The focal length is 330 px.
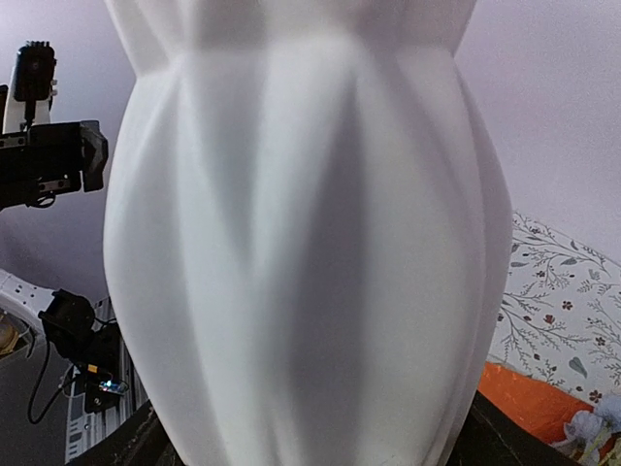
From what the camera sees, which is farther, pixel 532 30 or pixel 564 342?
pixel 532 30

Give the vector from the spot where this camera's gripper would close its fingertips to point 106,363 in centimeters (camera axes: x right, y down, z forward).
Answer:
(-34.7, 16.9, 35.7)

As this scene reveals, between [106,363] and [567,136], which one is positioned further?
[106,363]

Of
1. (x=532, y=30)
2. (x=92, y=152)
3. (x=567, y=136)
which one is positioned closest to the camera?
(x=92, y=152)

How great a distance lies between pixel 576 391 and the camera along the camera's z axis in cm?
25.7

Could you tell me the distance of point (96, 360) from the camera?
0.44 m

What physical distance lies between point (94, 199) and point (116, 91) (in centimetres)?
22.0

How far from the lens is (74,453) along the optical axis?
0.32m

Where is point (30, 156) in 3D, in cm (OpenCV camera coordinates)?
(-23.9, -6.4, 20.5)

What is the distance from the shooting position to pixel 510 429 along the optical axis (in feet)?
0.19

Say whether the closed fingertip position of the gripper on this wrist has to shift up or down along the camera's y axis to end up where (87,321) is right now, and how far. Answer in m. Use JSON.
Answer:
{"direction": "down", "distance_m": 0.088}

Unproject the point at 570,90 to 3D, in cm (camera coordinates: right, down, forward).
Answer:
(36.9, -20.1, 34.1)

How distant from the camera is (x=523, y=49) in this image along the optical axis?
378 mm

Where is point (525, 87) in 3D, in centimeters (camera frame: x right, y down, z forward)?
(33.6, -22.7, 41.1)

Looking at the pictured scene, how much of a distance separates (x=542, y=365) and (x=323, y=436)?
39.5 cm

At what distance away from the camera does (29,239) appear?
54.6 cm

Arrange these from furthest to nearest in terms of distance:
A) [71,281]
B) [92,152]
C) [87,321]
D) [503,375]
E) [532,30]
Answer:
[71,281] > [87,321] > [532,30] > [503,375] > [92,152]

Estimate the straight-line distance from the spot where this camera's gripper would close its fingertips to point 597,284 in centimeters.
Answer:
49.4

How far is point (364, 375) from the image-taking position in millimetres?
48

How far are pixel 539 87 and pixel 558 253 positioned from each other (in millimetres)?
263

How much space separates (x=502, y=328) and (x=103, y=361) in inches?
23.82

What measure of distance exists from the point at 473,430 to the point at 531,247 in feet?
1.67

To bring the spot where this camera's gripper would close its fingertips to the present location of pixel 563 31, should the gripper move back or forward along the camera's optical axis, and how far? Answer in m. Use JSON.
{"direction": "forward", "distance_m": 0.208}

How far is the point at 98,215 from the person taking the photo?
0.59 metres

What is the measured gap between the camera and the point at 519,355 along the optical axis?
0.32 metres

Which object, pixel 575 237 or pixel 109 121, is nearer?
pixel 575 237

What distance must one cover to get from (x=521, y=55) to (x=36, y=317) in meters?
0.84
